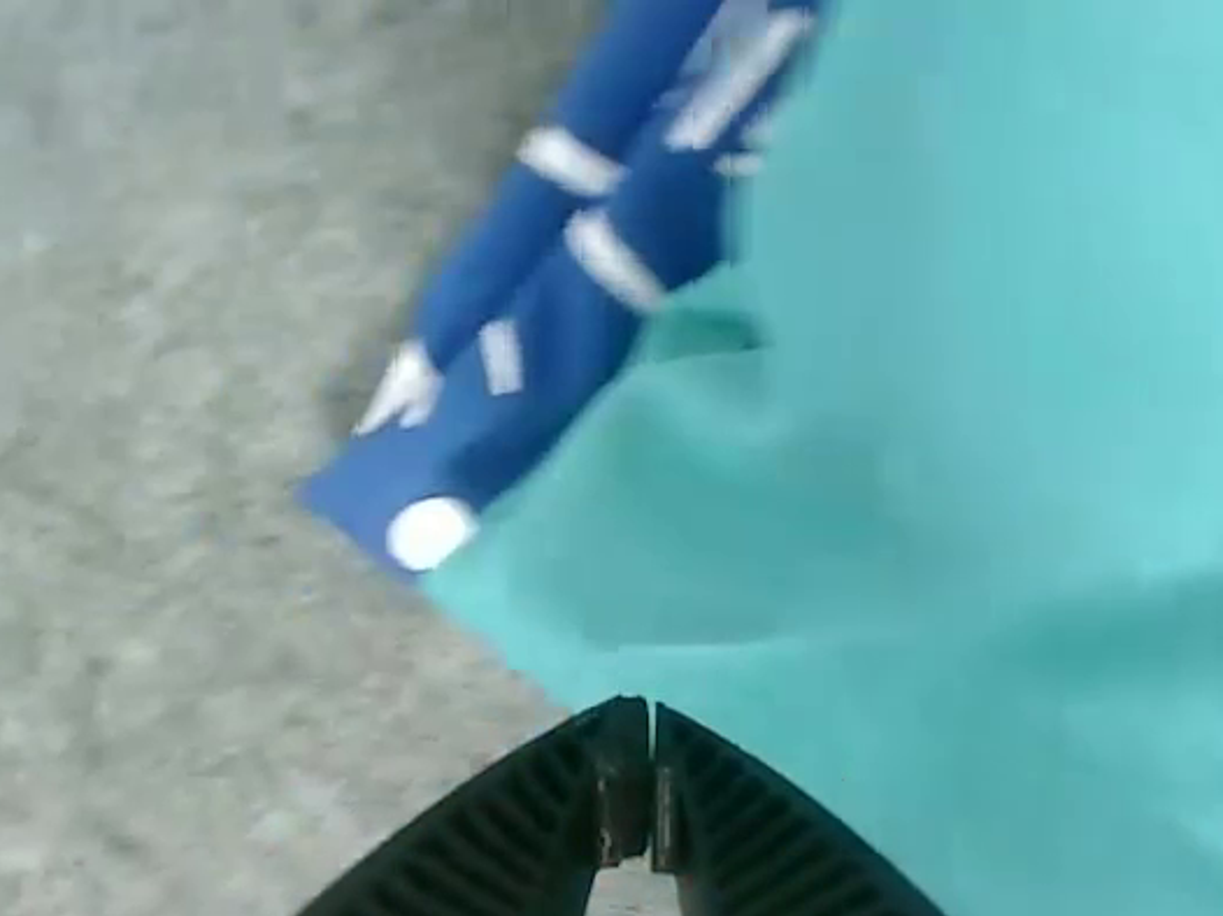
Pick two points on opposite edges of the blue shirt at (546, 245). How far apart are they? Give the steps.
Real size ~ 2.6 cm
Endpoints: (489, 208), (650, 313)
Apparent size = sqrt((650 - 489)**2 + (313 - 208)**2) = 192 px
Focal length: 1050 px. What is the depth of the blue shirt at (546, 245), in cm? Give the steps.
Distance from the camera = focal length * real size / apparent size = 1050 * 2.6 / 192 = 14.2 cm
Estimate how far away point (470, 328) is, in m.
0.144
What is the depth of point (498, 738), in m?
0.183
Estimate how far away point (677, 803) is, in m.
0.116
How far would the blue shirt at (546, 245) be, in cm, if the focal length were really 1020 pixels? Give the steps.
Distance from the camera = focal length * real size / apparent size = 1020 * 2.6 / 192 = 13.8 cm
